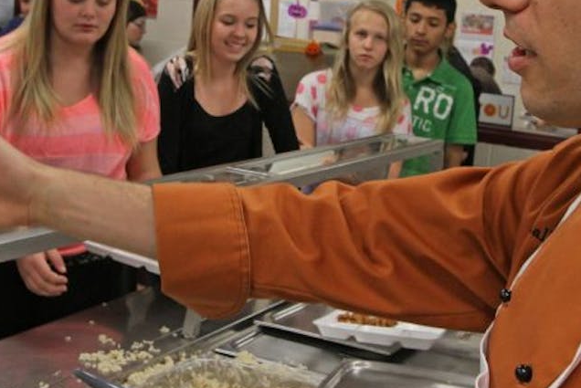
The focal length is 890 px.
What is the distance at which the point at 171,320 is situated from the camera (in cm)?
211

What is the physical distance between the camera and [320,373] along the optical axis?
1928 millimetres

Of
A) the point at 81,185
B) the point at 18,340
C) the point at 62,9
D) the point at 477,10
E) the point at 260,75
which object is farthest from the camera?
the point at 477,10

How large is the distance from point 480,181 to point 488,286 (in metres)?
0.15

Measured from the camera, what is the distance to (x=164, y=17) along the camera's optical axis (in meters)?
5.84

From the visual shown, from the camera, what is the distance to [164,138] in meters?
3.18

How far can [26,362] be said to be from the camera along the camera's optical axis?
1828 millimetres

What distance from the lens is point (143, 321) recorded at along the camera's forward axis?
6.86 feet

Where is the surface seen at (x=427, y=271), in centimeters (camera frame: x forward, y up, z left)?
(130, -11, -20)

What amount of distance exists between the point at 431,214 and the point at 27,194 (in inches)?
22.3

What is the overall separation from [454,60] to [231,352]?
2.96m

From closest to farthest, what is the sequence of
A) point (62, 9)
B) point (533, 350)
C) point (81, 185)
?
point (533, 350)
point (81, 185)
point (62, 9)

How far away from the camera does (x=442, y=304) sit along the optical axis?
1.32 metres

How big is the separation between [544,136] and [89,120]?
3324 millimetres

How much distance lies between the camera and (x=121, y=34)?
102 inches

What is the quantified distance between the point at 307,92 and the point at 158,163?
1030 millimetres

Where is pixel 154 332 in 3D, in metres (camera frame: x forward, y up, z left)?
(2.03, -0.31, 0.31)

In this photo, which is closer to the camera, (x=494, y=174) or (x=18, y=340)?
(x=494, y=174)

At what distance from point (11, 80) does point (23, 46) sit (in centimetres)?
11

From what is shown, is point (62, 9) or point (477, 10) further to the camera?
point (477, 10)

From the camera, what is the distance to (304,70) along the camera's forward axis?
6127 millimetres

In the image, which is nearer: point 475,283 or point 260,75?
point 475,283

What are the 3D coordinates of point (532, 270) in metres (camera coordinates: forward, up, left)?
(1.08, -0.09, -0.29)
